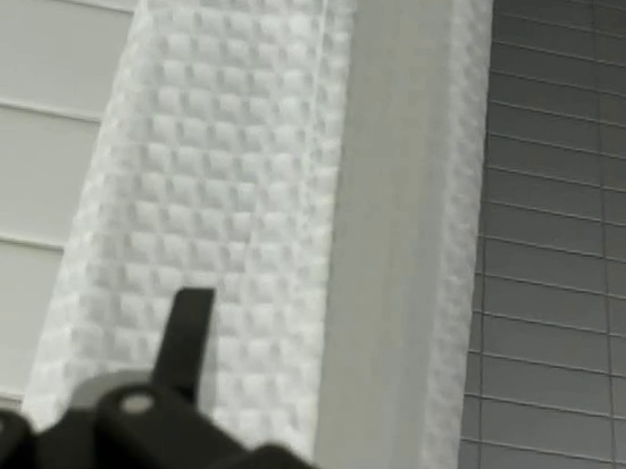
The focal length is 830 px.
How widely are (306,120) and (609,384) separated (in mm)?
1368

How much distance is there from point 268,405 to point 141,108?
9.5 cm

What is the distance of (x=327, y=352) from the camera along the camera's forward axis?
0.723 feet

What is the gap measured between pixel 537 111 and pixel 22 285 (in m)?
1.47

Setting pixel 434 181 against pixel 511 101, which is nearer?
pixel 434 181

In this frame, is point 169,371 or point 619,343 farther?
point 619,343

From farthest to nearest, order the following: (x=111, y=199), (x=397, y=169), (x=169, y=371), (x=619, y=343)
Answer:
1. (x=619, y=343)
2. (x=397, y=169)
3. (x=111, y=199)
4. (x=169, y=371)

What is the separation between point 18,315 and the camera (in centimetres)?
37.5

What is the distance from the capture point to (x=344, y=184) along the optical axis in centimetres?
23.5

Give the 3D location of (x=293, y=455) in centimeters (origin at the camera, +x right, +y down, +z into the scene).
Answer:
(-0.2, 2.5, 9.5)

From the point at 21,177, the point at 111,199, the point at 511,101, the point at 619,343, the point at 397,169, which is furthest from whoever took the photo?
the point at 511,101

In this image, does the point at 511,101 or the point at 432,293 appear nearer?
the point at 432,293

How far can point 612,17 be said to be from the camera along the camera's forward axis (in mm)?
1834

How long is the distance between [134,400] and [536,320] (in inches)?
57.34

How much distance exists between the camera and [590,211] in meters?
1.62

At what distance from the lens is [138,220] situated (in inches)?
9.03

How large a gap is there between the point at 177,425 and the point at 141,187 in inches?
5.28

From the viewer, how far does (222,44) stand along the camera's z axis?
0.821ft

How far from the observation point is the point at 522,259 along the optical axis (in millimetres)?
1547

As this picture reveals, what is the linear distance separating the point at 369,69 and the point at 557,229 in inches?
55.31

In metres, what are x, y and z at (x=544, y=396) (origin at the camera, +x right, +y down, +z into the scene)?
(0.397, 0.279, 1.442)

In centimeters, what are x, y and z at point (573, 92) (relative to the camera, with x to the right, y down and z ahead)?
(53.6, -29.4, 173.3)

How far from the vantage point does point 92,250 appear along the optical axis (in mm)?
227
